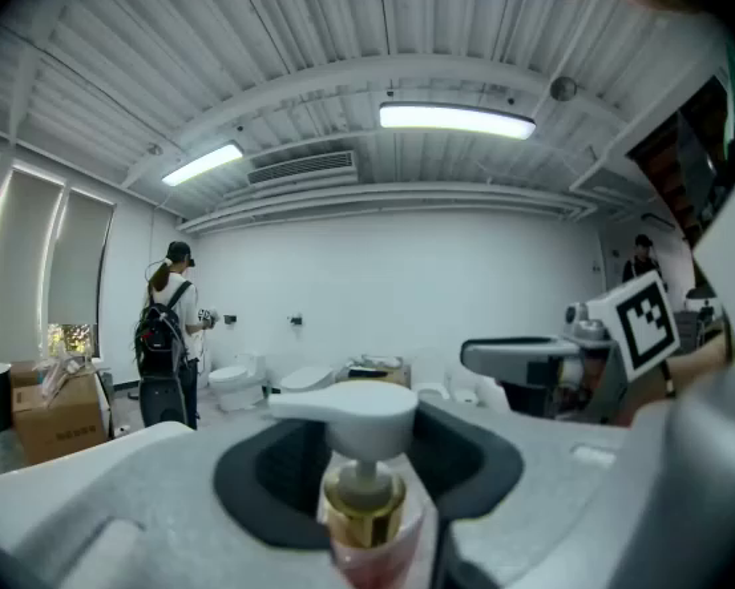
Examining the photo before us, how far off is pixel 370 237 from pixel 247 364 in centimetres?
219.6

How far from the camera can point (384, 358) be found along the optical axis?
2106 mm

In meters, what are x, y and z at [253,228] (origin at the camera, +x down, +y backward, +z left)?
(-1.018, -2.715, 1.730)

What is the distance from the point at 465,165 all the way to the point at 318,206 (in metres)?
1.934

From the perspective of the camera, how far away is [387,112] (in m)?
1.075

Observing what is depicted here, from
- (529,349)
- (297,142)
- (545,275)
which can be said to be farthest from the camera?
(545,275)

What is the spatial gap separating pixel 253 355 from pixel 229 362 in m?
0.874

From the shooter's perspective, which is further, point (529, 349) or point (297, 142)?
point (297, 142)

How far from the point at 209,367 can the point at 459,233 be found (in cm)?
393.0

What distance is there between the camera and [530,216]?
220.7 centimetres

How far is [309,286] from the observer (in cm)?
251.4

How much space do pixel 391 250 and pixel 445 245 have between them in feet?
2.196

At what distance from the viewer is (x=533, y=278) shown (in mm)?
2153

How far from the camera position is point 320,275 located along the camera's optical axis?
2504 millimetres

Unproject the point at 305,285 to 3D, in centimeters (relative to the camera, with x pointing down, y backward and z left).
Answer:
(-12.2, -252.2, 80.6)

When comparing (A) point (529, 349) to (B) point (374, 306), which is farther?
(B) point (374, 306)

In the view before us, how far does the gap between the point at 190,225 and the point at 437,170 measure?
362.0 cm

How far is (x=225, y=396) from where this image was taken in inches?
69.75

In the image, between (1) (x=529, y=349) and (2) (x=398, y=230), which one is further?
(2) (x=398, y=230)

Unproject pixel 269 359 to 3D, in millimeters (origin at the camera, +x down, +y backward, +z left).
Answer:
(896, -2505, 1344)

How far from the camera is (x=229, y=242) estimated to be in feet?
9.050

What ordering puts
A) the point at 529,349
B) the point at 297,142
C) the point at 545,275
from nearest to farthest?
the point at 529,349 → the point at 297,142 → the point at 545,275

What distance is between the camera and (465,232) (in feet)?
7.586
